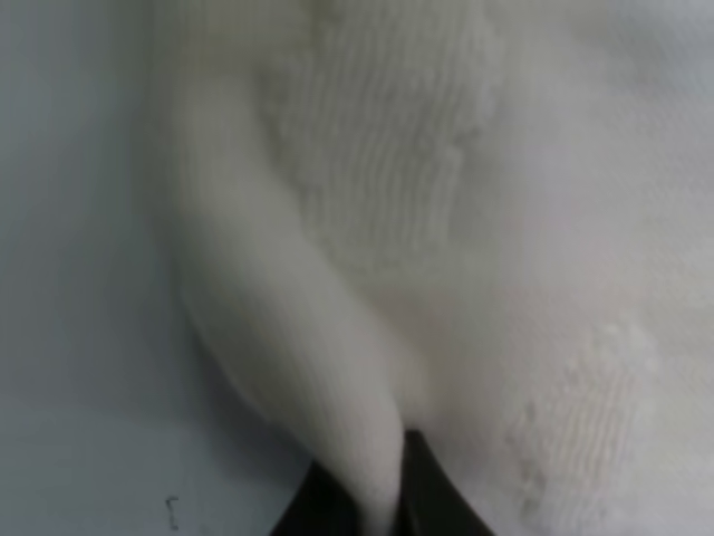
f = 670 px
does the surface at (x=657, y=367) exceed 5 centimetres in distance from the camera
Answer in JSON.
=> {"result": true}
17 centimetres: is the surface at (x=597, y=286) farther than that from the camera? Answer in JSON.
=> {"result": false}
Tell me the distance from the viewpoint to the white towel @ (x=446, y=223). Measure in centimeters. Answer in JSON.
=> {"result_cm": 10.0}
